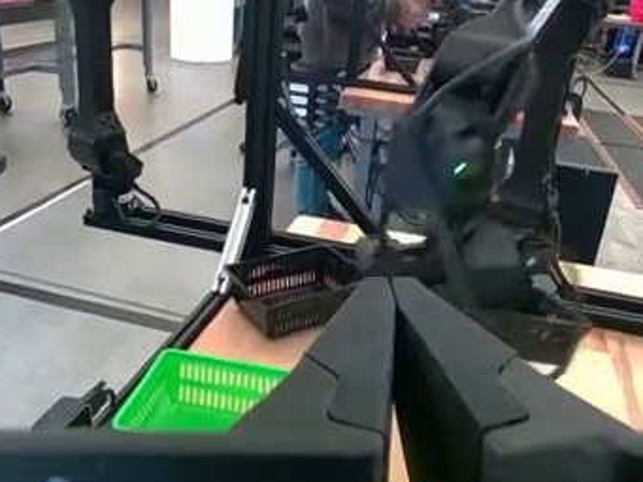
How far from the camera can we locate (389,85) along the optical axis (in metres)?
2.06

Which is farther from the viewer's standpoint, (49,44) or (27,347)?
(49,44)

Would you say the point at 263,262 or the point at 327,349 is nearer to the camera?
the point at 327,349

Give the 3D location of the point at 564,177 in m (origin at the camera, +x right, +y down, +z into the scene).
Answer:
(0.905, -0.237, 2.220)

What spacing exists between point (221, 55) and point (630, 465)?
18.519 feet

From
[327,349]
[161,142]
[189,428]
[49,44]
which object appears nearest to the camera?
[327,349]

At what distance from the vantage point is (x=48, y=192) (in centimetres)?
310.4

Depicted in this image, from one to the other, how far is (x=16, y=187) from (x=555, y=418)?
11.419 ft

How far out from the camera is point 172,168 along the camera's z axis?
11.089 feet

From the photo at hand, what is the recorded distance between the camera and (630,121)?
5.08 meters

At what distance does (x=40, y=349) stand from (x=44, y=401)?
26.8 cm

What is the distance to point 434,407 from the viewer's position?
7.4 cm

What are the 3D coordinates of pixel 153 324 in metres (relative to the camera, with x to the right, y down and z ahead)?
(-0.603, 0.299, 2.156)

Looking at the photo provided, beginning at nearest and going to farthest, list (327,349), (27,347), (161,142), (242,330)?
(327,349), (242,330), (27,347), (161,142)

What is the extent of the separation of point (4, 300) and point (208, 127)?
2.25 meters

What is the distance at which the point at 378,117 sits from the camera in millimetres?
2025

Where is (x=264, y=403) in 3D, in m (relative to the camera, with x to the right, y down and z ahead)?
(-0.006, 0.017, 0.062)

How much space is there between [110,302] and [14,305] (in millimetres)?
337

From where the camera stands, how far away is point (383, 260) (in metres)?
0.54

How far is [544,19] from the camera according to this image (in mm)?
515

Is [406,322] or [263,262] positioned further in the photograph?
[263,262]

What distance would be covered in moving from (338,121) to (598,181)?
984 mm

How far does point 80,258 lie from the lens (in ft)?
8.32
